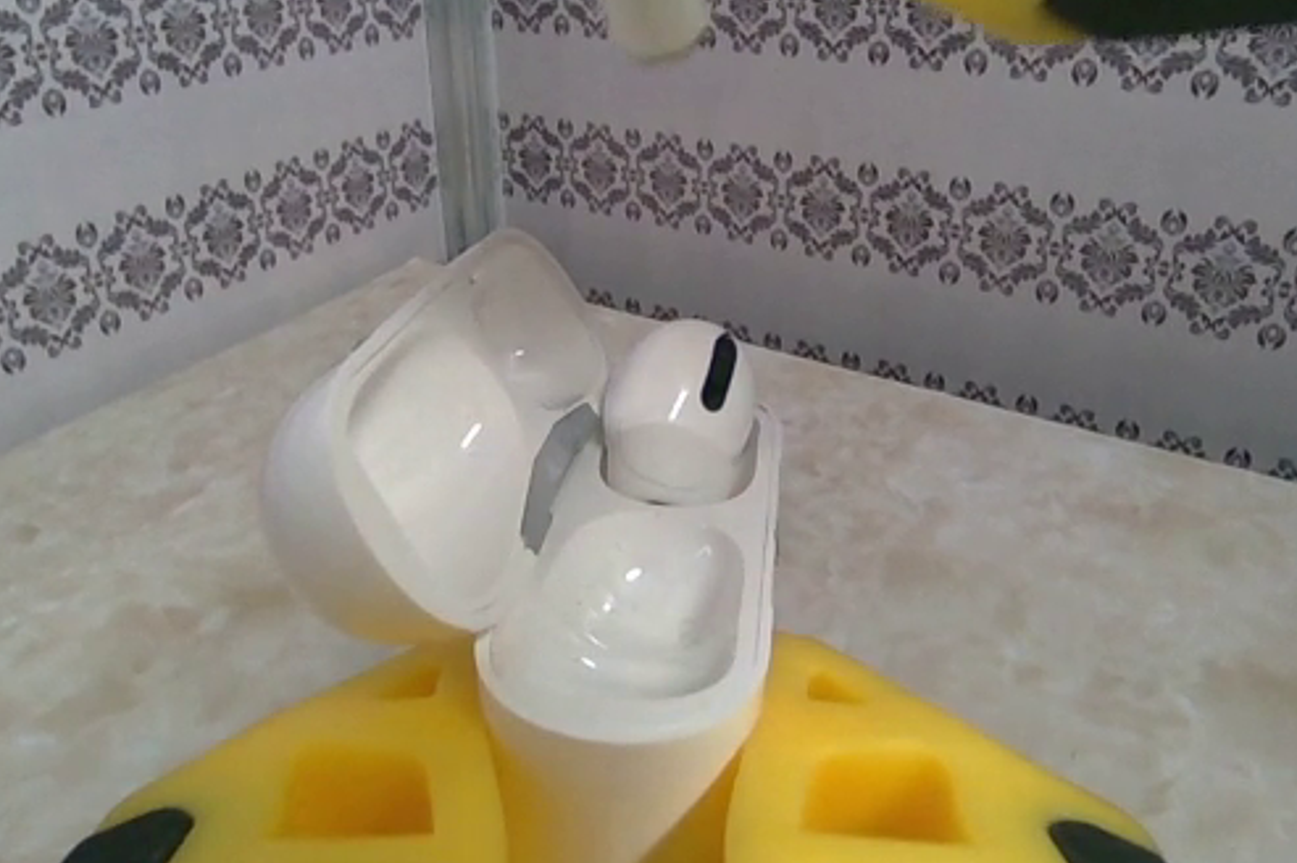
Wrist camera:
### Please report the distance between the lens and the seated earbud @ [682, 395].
Approximately 0.099 m.

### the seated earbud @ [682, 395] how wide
Approximately 0.015 m.

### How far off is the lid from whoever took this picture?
Approximately 0.075 m.

